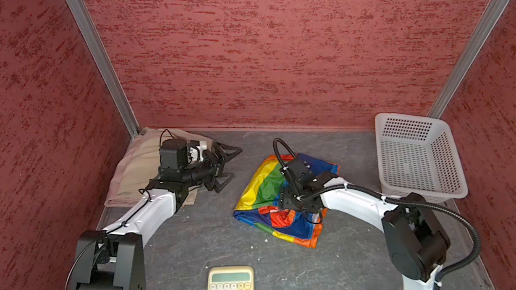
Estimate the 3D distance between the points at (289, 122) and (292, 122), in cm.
1.4
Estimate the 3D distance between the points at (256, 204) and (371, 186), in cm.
42.6
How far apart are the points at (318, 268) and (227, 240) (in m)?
0.285
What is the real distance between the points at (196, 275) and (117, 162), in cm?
51.9
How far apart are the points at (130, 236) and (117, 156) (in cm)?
74.0
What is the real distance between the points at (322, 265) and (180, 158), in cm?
51.2
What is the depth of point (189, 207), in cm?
100.6
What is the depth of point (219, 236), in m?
0.951
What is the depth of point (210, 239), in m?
0.942
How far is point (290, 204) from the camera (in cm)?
87.4
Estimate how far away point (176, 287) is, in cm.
84.6
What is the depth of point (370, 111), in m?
1.213
